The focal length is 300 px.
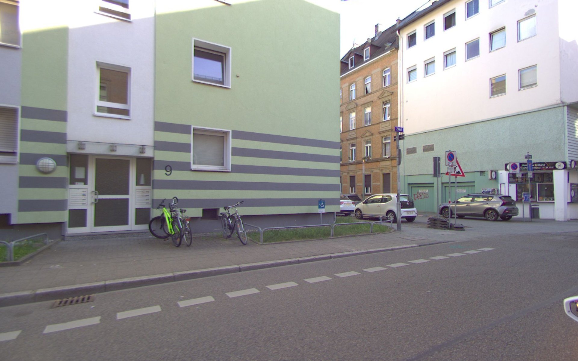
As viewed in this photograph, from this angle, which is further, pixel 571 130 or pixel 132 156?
pixel 571 130

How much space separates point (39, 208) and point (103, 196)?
1.44 metres

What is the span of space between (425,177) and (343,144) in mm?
10905

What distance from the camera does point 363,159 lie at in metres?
29.9

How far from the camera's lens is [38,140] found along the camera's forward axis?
24.5 ft

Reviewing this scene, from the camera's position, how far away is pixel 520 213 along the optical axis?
16.0 metres

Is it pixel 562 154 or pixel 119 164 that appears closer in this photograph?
pixel 119 164

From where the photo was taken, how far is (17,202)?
7.23m

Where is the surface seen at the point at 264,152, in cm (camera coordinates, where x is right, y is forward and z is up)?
(-96, 1066, 105)

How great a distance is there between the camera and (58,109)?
7.66 m

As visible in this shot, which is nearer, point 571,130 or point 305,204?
point 305,204

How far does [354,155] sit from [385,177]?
4.60m

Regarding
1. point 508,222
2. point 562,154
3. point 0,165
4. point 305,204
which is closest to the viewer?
point 0,165

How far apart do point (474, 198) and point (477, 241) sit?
32.7 ft

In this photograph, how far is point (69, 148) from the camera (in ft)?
25.6

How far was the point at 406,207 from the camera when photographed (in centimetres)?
1527

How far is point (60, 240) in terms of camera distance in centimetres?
755

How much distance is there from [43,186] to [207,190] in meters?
4.14

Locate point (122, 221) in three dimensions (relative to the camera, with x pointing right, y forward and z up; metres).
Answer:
(-4.96, 8.74, -1.10)

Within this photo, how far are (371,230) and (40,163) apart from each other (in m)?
9.72

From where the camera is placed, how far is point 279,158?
10942 millimetres

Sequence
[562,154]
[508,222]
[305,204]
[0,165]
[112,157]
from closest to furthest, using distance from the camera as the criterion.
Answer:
[0,165], [112,157], [305,204], [508,222], [562,154]

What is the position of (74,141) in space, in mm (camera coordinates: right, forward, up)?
(-5749, 7873, 1052)
